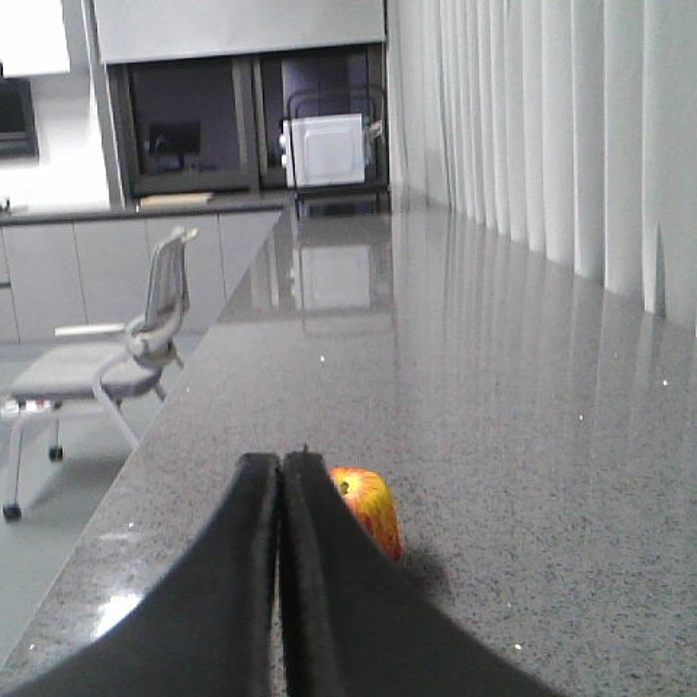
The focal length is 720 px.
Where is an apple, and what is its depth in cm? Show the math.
Location: (365, 492)
Edges: (348, 466), (400, 545)
Size in pixels = sqrt((400 - 348)^2 + (545 - 466)^2) = 95 px
Physical size ≈ 5.8 cm
Depth = focal length * physical size / size in pixels = 720 * 5.8 / 95 = 44.0 cm
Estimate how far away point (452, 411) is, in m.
0.726
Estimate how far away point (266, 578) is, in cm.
8.7
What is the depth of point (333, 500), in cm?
10.5
